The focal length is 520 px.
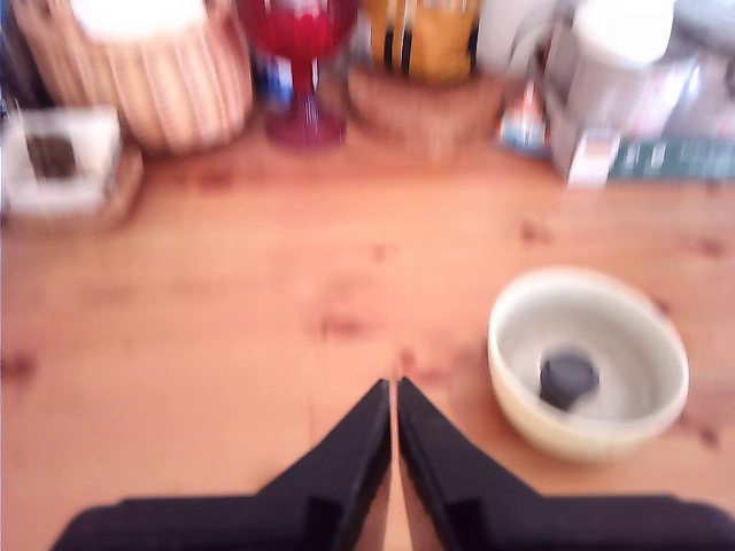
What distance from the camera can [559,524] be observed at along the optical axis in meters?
0.053

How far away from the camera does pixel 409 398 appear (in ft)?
0.383

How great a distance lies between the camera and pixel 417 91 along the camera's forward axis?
54.9 cm

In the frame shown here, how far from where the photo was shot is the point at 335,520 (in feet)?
0.228

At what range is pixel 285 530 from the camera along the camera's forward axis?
0.053 metres

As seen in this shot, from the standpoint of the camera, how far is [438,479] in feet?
0.272

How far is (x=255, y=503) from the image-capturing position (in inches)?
2.29

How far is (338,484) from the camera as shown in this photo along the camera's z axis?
0.082 meters

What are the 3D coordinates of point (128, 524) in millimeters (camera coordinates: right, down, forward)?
(-26, 26, 55)
